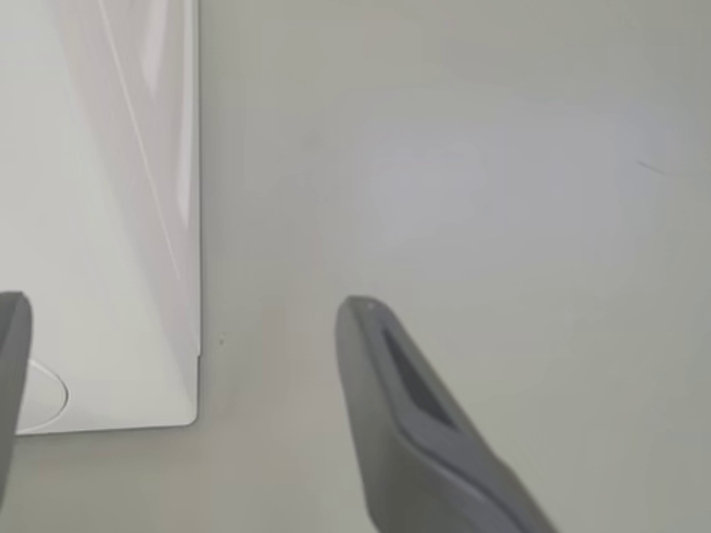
How far off is the surface at column 297, row 152 from whoever took this picture (mm)? A rough figure will do. Return JSON.
=> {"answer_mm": 510}
The surface at column 316, row 481 is how far from the camera (mm)? A rough figure will do. Return JSON.
=> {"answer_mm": 393}
Which one is closer up, the surface at column 579, row 51 or the surface at column 568, row 210? Return JSON.
=> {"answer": "surface at column 568, row 210"}
